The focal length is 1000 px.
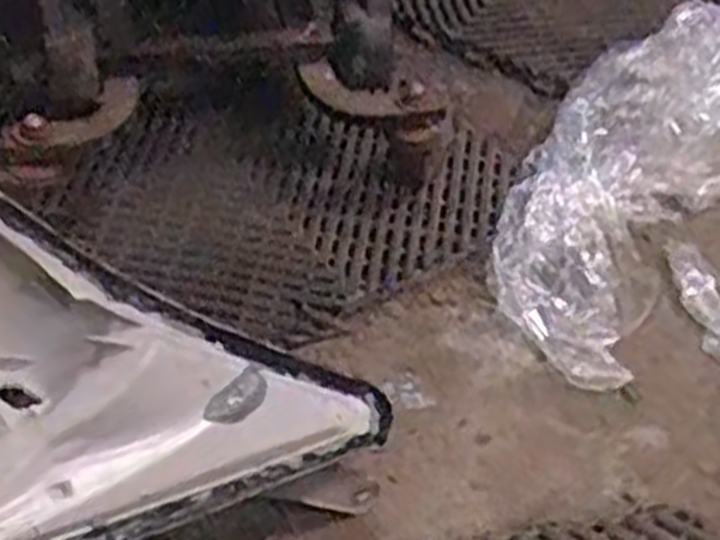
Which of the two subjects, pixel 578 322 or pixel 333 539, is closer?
pixel 333 539

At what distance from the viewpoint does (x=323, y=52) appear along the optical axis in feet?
2.457

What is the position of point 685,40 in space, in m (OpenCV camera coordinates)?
(0.275, -0.194, 0.882)

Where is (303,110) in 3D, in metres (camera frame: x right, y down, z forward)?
(-0.044, -0.122, 0.779)

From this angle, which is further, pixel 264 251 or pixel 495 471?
pixel 264 251

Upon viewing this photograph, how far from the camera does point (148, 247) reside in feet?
2.325

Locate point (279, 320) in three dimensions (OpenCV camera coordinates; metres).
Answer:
(-0.056, 0.035, 0.696)

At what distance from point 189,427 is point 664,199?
0.468 metres

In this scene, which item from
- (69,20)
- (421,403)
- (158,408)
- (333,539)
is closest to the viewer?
(158,408)

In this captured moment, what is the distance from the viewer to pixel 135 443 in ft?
1.587

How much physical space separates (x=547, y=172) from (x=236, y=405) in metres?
0.371

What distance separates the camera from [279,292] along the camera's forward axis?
0.708 meters

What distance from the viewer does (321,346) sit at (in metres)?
0.694

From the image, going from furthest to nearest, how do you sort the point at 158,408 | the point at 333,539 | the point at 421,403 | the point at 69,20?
the point at 69,20 > the point at 421,403 > the point at 333,539 > the point at 158,408

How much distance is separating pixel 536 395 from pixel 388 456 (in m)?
0.116

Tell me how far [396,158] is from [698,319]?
255mm

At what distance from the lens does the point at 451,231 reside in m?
0.771

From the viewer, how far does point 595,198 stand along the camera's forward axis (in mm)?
788

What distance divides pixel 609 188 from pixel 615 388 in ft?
0.574

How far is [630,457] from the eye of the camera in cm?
66.7

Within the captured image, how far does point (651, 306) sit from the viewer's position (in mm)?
750

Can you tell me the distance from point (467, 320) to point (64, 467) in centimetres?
34.4

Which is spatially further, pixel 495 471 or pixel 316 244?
pixel 316 244
